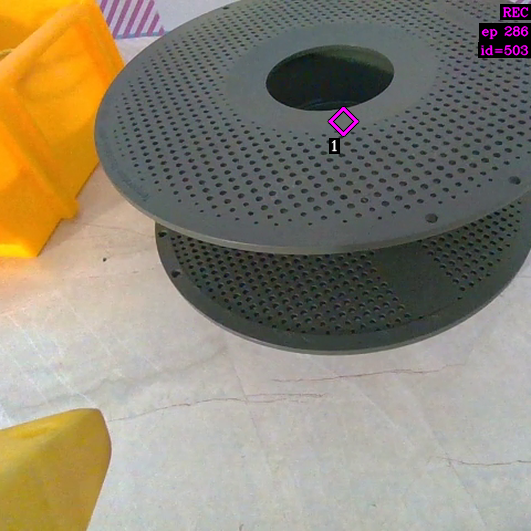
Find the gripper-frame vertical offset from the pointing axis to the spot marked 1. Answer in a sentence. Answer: From the hand camera's perspective, the spot marked 1 is offset from the gripper centerline by 2.0 inches up.
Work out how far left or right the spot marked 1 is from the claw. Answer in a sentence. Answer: The sideways correction needed to align the end effector with the spot marked 1 is 0.3 inches to the right.
